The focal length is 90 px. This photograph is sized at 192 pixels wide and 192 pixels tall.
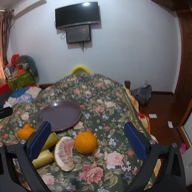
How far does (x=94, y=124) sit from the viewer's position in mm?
323

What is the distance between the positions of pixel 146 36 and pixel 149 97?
3.562 ft

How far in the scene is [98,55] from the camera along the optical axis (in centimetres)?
140.1

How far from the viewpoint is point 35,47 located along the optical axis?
1.29 m

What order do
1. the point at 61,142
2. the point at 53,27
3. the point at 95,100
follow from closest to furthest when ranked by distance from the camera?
the point at 61,142 → the point at 95,100 → the point at 53,27

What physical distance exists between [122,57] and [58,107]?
137.4cm

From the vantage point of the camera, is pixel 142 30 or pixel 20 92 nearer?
pixel 20 92

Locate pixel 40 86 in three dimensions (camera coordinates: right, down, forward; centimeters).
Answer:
(-71.7, -12.4, 101.6)

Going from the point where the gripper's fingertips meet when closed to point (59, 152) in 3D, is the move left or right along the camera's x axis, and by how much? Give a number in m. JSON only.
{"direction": "left", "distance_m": 0.080}

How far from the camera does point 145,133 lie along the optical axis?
0.29 metres

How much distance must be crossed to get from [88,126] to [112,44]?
4.589 ft

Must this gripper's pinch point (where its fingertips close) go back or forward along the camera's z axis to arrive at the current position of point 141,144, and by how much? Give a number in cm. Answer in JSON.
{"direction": "back", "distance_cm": 6.2}

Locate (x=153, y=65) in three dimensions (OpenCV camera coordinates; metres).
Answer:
(1.108, -0.585, 1.408)

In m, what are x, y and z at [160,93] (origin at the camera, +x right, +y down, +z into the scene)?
(1.443, -0.069, 1.677)

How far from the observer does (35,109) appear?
0.38 m

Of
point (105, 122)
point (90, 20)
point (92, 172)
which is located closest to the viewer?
point (92, 172)

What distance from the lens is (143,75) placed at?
153.0 centimetres

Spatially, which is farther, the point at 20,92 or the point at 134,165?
the point at 20,92

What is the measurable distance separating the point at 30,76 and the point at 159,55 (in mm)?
2535

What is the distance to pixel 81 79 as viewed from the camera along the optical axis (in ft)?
2.25

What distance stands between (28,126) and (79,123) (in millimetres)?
194

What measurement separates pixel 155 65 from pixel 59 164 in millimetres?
1904

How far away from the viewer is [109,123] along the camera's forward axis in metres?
0.34

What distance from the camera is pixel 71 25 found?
42.68 inches

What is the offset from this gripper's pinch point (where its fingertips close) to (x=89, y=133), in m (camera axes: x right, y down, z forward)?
(-0.005, 0.066, 0.110)

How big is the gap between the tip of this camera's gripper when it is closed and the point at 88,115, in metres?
0.23
